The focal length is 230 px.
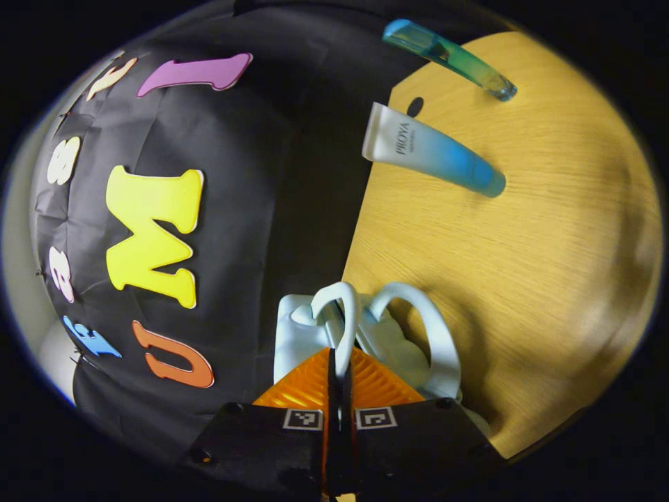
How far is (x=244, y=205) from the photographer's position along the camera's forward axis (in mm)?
387

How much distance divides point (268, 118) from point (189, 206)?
24.8 cm

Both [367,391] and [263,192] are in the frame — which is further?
[263,192]

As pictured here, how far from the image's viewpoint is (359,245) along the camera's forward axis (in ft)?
1.42

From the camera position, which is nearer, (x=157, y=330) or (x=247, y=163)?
(x=247, y=163)

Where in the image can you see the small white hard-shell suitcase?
(297, 335)

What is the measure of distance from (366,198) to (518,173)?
0.32 metres

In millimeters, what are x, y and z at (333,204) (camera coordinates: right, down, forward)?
(-2, -104, 430)

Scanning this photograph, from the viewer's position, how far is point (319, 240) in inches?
17.45

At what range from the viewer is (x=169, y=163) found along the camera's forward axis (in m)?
0.33

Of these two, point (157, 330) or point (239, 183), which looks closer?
point (239, 183)

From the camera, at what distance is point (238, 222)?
0.39 meters

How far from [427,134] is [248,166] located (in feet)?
1.14

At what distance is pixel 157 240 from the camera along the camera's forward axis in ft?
1.20

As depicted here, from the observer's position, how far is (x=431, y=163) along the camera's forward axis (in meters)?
0.12

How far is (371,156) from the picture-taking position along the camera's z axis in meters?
0.12

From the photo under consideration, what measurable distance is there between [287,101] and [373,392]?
503mm

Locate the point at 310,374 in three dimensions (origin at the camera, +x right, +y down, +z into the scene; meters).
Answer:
(-0.013, 0.072, 0.098)
